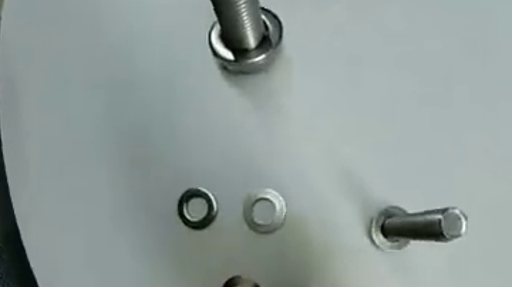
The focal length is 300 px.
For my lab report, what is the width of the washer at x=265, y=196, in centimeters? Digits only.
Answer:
1.9
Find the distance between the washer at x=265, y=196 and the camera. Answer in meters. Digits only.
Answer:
0.135
